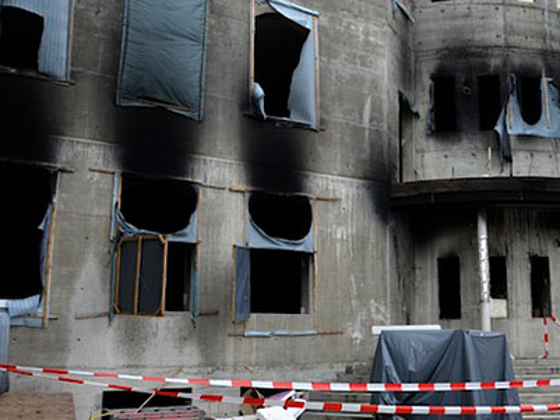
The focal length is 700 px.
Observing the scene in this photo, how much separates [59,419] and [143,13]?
8.95 meters

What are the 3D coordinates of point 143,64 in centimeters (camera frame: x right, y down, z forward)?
(-303, -323, 1592)

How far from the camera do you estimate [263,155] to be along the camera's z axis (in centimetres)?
1729

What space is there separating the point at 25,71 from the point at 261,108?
5.30m

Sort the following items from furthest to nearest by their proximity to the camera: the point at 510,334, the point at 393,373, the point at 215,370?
the point at 510,334
the point at 215,370
the point at 393,373

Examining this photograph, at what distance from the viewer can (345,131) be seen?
18.4 meters

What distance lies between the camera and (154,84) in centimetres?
1595

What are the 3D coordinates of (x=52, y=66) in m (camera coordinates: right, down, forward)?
(-4.77, -3.02, 15.18)

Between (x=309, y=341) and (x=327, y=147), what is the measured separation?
16.3ft

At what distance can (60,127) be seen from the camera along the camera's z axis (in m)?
15.1

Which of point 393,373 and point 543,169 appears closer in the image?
point 393,373

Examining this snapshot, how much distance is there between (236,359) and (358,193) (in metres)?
5.40

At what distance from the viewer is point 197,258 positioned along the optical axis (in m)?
16.0

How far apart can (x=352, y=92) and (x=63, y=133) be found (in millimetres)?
7557

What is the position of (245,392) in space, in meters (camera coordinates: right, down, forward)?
(-0.77, 4.09, 15.81)

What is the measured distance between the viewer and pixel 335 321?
17.2 m

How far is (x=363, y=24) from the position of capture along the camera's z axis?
19.2 meters

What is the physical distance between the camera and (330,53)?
18.5m

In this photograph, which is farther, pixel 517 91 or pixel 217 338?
pixel 517 91

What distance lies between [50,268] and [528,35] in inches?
617

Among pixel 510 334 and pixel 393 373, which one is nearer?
pixel 393 373

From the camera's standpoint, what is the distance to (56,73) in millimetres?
15209

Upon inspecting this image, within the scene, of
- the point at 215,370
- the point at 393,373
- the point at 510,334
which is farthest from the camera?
the point at 510,334
